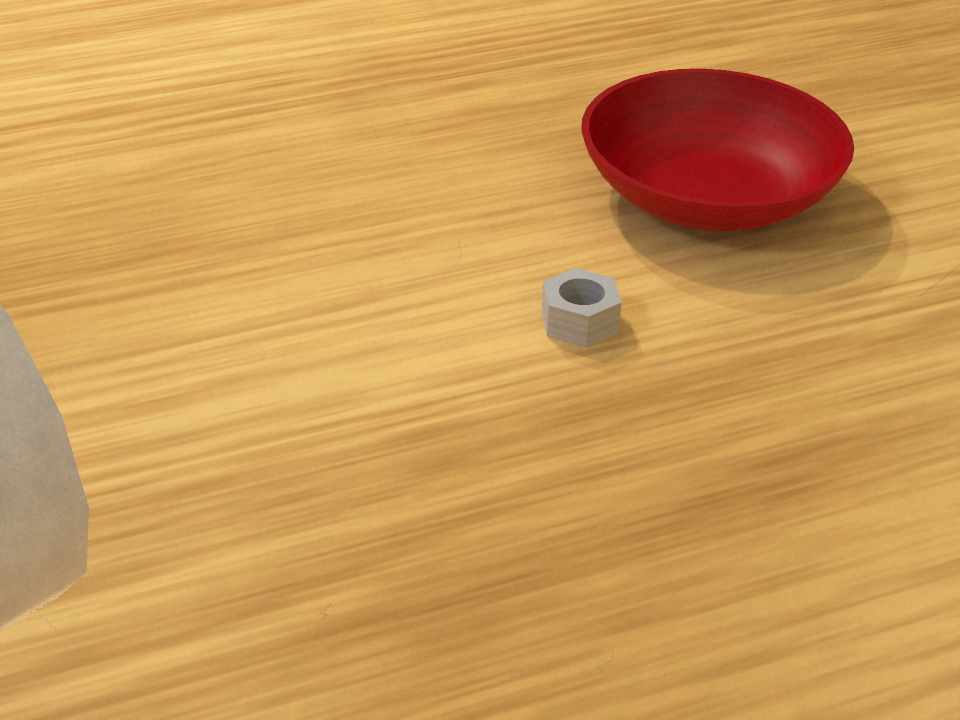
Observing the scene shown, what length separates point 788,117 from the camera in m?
0.70

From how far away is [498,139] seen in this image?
715 mm

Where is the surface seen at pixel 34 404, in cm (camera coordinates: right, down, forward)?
(-7.7, 0.8, 29.7)

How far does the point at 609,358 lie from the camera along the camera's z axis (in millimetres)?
599

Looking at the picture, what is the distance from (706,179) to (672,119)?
0.04 metres

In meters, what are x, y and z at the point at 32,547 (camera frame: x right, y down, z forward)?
(-0.079, 0.033, 0.303)

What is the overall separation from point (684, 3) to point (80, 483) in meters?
0.57

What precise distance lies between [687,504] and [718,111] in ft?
0.75

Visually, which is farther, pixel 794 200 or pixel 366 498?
pixel 794 200

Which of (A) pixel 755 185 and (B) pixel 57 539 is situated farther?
(A) pixel 755 185

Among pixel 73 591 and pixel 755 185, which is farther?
pixel 755 185

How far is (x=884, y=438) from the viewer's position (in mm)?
569

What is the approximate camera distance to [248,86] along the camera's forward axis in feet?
2.44

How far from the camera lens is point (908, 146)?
72.0cm

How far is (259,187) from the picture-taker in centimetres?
68.0

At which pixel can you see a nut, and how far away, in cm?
(580, 307), 59.9 cm

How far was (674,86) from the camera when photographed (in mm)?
708
